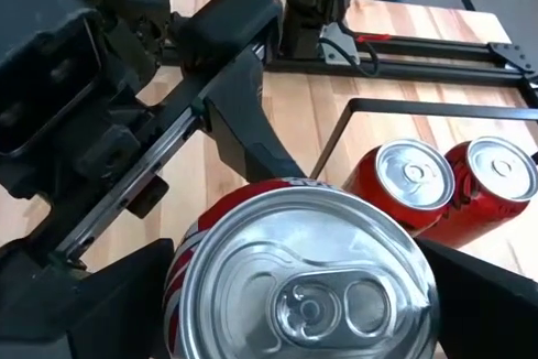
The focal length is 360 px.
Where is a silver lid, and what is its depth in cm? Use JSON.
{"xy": [310, 314], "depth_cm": 7.9}
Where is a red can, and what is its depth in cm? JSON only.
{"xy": [402, 177], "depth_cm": 22.0}
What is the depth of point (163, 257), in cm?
9.5
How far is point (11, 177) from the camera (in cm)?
12.1
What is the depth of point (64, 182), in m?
0.132
